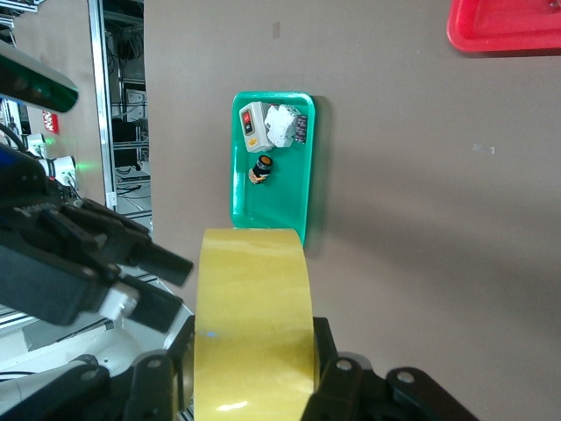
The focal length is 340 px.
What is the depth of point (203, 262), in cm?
15.5
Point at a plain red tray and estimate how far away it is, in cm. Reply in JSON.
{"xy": [482, 25], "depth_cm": 43.0}
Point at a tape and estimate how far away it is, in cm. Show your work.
Pixel: (254, 324)
Opposite edges: (195, 325), (312, 325)
Span in the image = 312 − 195 = 117 px
Physical span ≈ 4.8 cm
Depth = focal length × physical span / span in the image = 340 × 4.8 / 117 = 13.9 cm
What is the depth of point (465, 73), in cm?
46.0
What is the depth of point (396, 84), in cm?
53.5
